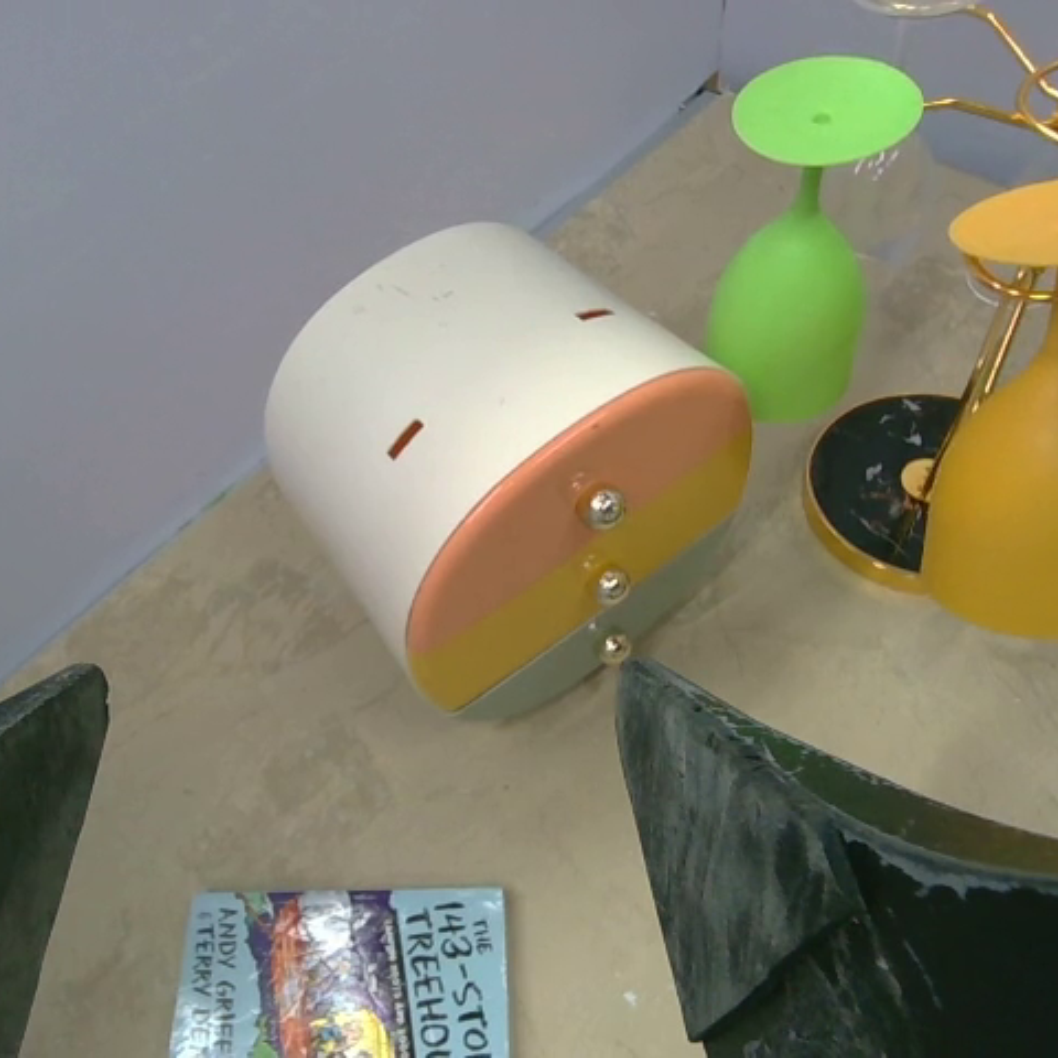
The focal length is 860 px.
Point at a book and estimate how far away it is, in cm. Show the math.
Position in the image: (338, 970)
Endpoints: (184, 973), (505, 973)
Apparent size = 505 − 184 = 321 px
Real size ≈ 19.5 cm
Distance from the camera = focal length × real size / apparent size = 860 × 19.5 / 321 = 52.2 cm
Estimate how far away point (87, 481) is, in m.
0.650
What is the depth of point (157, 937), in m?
0.551
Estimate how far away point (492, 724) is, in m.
0.577
